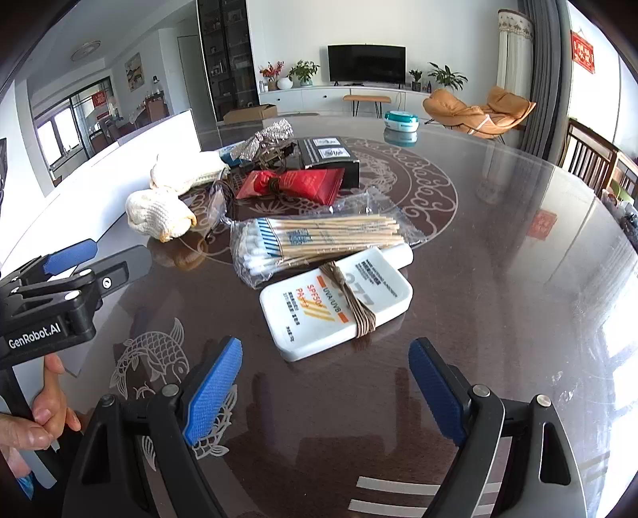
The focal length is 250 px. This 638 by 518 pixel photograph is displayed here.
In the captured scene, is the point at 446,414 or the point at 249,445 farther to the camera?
the point at 249,445

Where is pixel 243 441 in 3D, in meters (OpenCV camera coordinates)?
(-0.042, 0.091, 0.102)

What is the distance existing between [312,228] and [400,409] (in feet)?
0.448

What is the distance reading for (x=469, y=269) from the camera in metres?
0.172

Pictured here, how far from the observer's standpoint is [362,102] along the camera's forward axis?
7.163 feet

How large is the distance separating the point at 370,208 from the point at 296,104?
302.6cm

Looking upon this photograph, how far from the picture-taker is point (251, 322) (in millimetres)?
155

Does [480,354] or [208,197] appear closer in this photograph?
[480,354]

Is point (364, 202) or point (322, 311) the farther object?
point (364, 202)

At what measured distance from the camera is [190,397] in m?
0.066

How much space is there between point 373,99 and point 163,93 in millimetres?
3652

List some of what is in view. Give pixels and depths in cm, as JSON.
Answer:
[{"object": "cotton swabs", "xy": [319, 239], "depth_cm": 17.5}, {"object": "dark wooden table", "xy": [498, 247], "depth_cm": 18.6}, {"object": "white bottle", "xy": [335, 303], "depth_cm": 14.1}]

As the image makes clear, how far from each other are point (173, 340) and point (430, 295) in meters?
0.185

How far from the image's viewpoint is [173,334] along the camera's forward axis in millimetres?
149

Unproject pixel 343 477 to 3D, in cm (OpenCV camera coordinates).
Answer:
(1.0, 10.1, 8.8)

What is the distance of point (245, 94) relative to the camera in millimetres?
2592

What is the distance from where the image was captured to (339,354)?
136mm

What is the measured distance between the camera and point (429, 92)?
2023 mm
